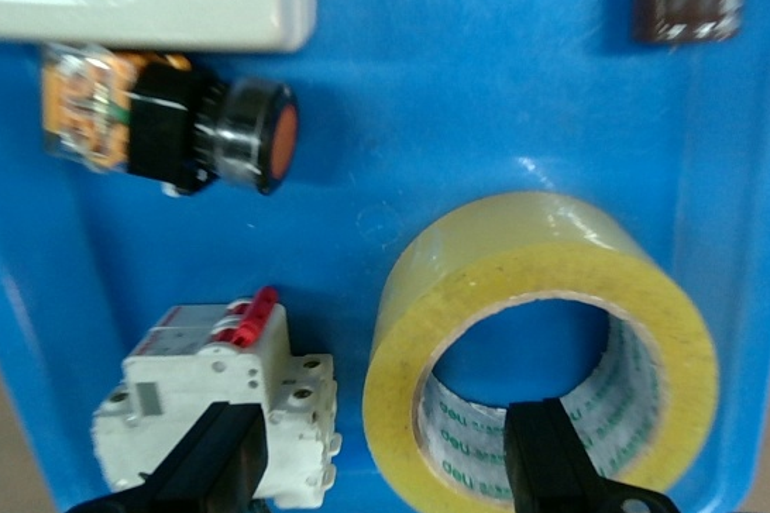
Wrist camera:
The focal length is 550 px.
[request] In this camera frame, is the white circuit breaker @ column 191, row 376 above or below where the gripper is pointing, i.e. should it move up or down?
[reply] up
[request] To grab the white circuit breaker @ column 191, row 376, do I steer left or right?
[reply] left
[request] to reach the pushbutton @ column 198, row 134 do the jaws go right?
[reply] nope
